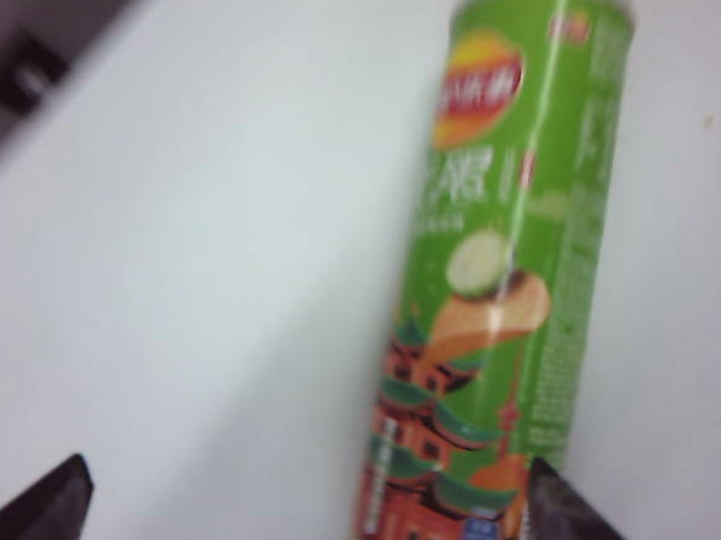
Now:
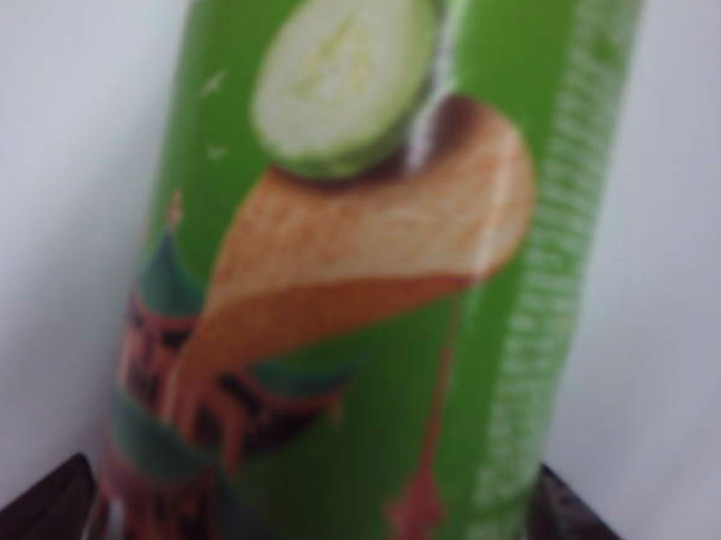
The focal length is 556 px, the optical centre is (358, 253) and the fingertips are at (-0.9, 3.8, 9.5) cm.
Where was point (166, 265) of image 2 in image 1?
[411, 328]
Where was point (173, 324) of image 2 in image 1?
[414, 349]
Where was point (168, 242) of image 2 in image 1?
[412, 319]
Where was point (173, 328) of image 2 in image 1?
[414, 351]
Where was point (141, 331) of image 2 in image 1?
[399, 353]
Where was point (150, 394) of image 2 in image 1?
[405, 375]
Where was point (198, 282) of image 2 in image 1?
[425, 333]
